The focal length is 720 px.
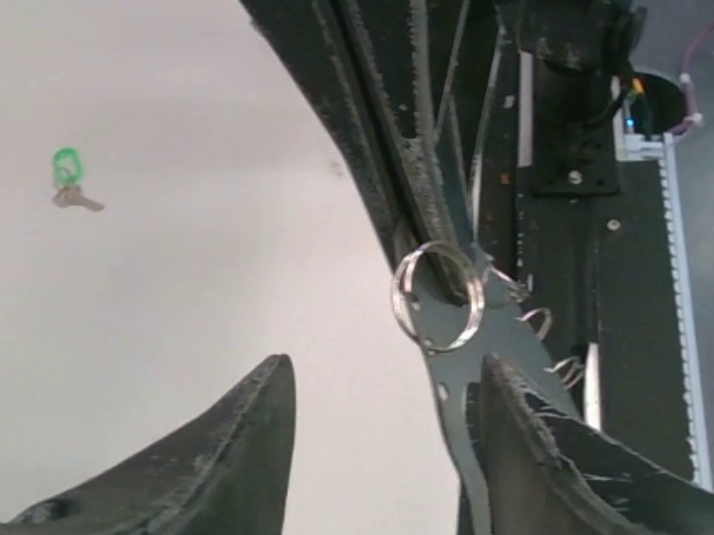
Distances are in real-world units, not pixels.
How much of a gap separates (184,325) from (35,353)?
125 millimetres

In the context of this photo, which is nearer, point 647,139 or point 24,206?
point 647,139

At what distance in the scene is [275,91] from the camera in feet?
2.354

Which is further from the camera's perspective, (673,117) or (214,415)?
(673,117)

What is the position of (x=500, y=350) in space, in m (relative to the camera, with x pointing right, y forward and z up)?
(0.037, 0.184, -0.022)

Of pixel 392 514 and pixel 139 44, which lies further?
pixel 139 44

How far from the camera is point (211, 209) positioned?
2.129ft

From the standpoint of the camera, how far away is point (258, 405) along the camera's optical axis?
113 millimetres

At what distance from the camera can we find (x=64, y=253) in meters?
0.649

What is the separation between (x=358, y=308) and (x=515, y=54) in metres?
0.307

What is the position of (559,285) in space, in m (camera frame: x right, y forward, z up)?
(0.157, 0.548, -0.014)

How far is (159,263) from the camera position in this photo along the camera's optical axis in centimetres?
62.6

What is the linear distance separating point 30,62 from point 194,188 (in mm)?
289

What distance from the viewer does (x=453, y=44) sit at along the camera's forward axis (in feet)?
0.568

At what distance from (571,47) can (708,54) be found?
210mm

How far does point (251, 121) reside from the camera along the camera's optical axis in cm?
70.2

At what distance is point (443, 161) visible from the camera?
16.7 cm
